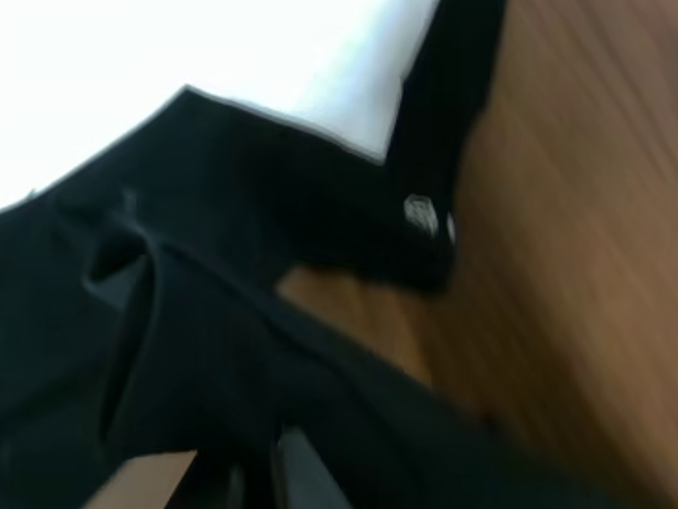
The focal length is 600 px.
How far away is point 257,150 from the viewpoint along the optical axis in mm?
274

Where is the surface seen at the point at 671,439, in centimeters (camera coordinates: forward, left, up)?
(36.9, -18.6, -10.5)

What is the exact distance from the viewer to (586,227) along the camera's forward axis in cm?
35.7

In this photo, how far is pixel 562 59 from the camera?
355 millimetres

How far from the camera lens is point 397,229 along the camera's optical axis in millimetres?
301

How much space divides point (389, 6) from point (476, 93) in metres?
0.069

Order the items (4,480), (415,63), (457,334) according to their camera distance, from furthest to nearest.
(457,334) → (415,63) → (4,480)

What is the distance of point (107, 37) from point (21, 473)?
0.649 ft

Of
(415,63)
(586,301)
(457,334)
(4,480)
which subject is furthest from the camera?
(586,301)

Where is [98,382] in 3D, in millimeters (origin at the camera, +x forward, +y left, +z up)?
(260, 108, -58)

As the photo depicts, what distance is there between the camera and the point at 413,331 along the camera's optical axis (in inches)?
12.70

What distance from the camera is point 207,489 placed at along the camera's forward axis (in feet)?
0.220

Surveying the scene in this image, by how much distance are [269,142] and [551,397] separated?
0.208 m

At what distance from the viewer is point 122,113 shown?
0.261 metres

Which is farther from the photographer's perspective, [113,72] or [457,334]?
[457,334]

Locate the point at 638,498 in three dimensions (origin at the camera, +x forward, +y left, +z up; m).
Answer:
(0.361, -0.164, -0.136)

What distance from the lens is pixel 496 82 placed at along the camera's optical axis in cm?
34.2

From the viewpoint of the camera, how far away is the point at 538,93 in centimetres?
35.0

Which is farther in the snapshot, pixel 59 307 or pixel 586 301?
pixel 586 301

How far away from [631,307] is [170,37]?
291 millimetres

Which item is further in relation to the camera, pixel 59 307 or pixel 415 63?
pixel 415 63

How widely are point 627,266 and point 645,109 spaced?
0.305ft

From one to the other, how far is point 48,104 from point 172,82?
0.056 meters
